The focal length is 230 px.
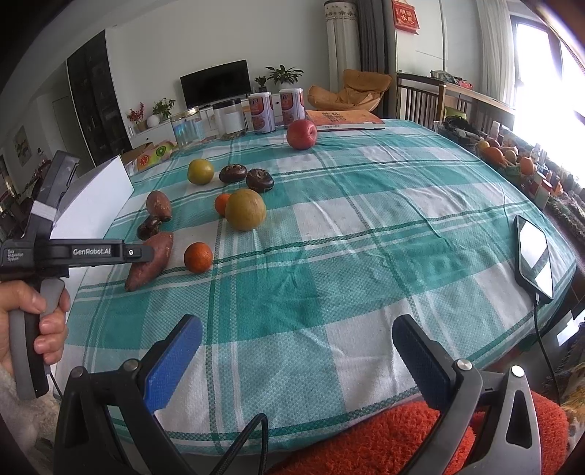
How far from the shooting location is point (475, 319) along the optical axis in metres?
0.152

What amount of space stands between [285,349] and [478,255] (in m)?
0.239

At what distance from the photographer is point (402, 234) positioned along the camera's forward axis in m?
0.239

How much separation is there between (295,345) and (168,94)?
321.6cm

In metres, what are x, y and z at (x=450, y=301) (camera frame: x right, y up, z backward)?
(0.145, -0.047, -0.171)

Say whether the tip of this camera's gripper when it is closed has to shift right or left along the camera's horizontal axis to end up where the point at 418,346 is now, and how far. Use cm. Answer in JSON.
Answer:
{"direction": "right", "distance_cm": 5.1}

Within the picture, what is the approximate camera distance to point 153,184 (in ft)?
1.389

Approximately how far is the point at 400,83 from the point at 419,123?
48.2 centimetres

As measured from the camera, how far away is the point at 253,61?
6.461ft

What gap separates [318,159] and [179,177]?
292 millimetres

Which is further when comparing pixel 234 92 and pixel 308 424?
pixel 234 92

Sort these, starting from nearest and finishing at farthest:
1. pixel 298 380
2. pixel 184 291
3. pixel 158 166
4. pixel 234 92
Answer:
pixel 298 380
pixel 184 291
pixel 158 166
pixel 234 92

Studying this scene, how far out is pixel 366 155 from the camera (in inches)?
15.53

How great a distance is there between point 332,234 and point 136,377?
0.226m

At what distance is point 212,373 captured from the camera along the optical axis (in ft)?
0.485

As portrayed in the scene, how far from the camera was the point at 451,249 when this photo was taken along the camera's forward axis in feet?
0.698

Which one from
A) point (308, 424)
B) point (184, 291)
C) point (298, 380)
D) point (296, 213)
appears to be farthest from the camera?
point (296, 213)

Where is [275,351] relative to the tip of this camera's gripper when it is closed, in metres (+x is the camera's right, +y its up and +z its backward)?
(-0.017, -0.040, -0.031)

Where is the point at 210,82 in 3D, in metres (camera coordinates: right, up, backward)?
(-1.047, 2.079, -2.046)

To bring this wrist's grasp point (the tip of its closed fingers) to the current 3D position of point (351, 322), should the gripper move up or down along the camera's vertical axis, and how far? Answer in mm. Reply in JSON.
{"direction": "down", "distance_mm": 21}

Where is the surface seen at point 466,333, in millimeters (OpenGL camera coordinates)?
(149, -72, -145)

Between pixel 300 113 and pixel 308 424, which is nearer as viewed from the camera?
pixel 308 424

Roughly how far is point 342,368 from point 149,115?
11.039 ft

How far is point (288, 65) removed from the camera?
81.90 inches

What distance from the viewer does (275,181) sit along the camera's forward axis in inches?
13.59

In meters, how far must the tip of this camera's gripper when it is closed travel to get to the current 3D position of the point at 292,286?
0.074

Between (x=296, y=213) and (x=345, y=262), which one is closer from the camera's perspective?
(x=345, y=262)
